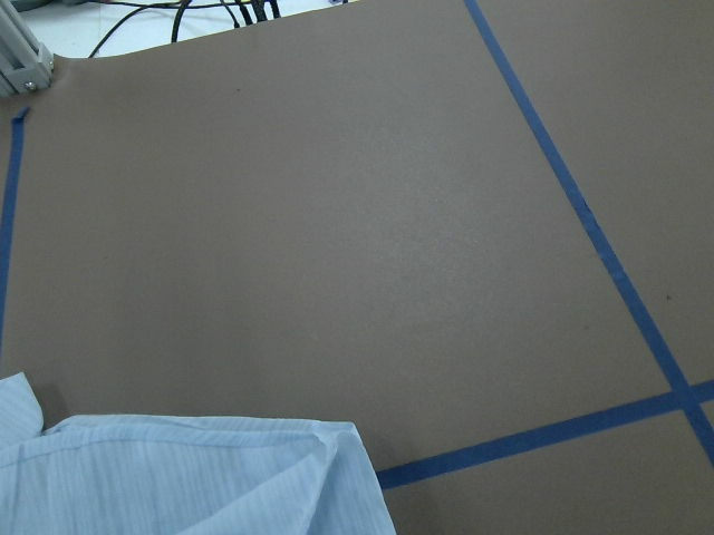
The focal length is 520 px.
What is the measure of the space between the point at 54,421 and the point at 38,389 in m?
0.025

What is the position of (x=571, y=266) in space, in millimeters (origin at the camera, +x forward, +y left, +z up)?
(326, -135, -1)

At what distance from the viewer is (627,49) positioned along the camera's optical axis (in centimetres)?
41.4

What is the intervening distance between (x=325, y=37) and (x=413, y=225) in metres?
0.211

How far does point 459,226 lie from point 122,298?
229mm

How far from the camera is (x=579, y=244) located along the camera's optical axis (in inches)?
13.11

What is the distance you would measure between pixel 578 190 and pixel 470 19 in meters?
0.194

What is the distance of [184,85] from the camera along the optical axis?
0.436 m

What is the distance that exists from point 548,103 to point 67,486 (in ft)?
1.338

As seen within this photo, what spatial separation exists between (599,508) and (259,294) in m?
0.226

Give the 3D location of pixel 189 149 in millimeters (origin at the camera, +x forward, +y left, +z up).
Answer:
(400, 131, 90)

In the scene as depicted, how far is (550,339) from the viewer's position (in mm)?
304

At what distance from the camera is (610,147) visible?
1.209ft

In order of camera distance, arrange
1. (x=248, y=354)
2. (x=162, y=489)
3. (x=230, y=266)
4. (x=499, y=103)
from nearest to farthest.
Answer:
(x=162, y=489) < (x=248, y=354) < (x=230, y=266) < (x=499, y=103)

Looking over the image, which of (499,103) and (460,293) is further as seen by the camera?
(499,103)

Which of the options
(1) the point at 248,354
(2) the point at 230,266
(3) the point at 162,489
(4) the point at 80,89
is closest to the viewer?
(3) the point at 162,489

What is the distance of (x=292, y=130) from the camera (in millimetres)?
401

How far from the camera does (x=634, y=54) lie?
1.348 ft

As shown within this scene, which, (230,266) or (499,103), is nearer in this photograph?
(230,266)

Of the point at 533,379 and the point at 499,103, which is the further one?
the point at 499,103

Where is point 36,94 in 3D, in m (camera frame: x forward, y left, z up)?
(0.441, 0.277, 0.148)

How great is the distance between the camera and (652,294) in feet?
1.025

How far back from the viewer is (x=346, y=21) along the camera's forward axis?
0.458m
